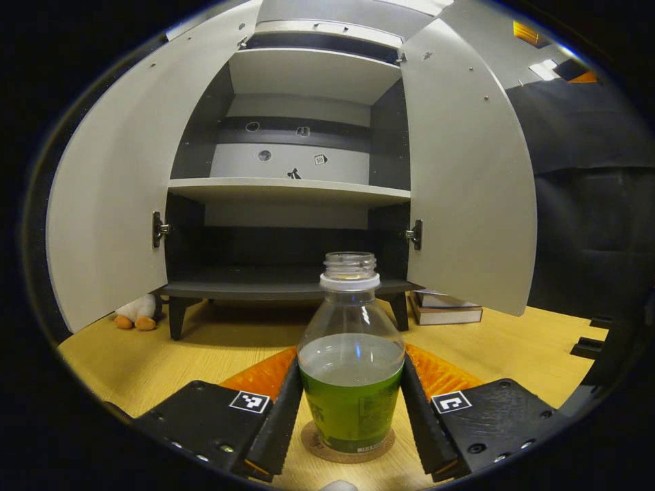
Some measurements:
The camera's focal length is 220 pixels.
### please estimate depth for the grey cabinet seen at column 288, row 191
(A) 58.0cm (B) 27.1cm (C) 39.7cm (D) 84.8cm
(C)

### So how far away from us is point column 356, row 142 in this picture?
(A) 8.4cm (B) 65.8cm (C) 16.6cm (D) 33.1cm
(B)

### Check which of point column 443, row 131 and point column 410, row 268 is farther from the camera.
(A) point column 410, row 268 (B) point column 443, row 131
(A)

